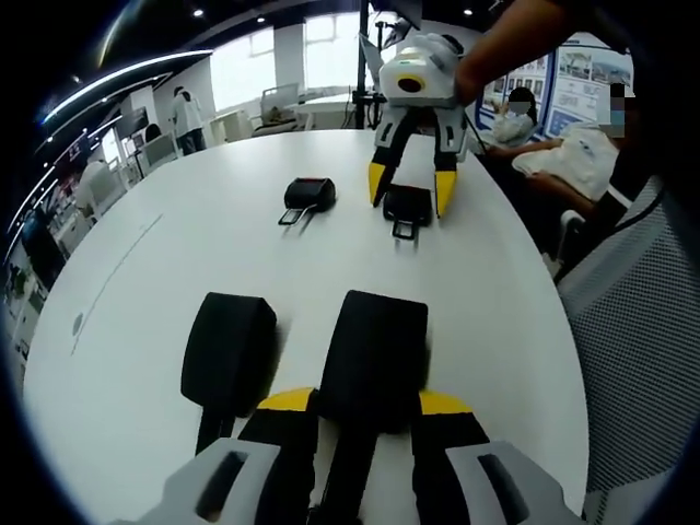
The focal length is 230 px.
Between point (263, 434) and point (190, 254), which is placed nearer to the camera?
point (263, 434)

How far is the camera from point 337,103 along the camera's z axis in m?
1.416

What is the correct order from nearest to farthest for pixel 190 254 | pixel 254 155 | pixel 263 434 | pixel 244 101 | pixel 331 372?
pixel 263 434 < pixel 331 372 < pixel 190 254 < pixel 254 155 < pixel 244 101

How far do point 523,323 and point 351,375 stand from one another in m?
0.147

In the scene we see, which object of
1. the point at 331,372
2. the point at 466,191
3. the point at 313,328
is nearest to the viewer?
the point at 331,372

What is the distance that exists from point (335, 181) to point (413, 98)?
0.536 ft

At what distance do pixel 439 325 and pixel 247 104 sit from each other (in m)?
5.332

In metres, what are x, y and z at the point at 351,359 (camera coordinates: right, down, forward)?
(-0.005, 0.039, 0.113)

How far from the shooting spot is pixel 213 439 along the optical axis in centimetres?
9.5

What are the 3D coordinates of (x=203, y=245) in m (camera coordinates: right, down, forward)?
(-0.183, -0.043, 0.223)

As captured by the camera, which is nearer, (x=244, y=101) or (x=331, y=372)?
(x=331, y=372)

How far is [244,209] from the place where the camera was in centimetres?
26.9

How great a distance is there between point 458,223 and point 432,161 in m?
0.217

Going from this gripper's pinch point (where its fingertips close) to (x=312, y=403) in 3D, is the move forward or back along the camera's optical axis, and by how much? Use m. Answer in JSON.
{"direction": "back", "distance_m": 0.019}

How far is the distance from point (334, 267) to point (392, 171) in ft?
0.456

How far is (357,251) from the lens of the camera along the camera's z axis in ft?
0.688

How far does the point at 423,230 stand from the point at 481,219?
0.291 ft

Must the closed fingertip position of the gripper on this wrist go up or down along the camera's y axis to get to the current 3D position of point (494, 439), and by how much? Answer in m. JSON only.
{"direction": "down", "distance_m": 0.039}

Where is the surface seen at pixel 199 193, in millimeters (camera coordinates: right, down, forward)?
(-297, -164, 328)

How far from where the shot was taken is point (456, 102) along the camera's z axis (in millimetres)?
180

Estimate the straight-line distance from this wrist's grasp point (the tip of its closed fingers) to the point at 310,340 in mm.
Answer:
56

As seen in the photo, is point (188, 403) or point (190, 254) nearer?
point (188, 403)

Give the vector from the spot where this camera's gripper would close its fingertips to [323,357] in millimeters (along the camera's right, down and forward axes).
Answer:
(-28, -10, 28)

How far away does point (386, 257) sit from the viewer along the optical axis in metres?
0.204

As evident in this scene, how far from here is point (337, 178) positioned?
31.7 centimetres

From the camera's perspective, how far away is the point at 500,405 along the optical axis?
0.380 feet

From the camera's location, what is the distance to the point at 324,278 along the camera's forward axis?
0.188 m
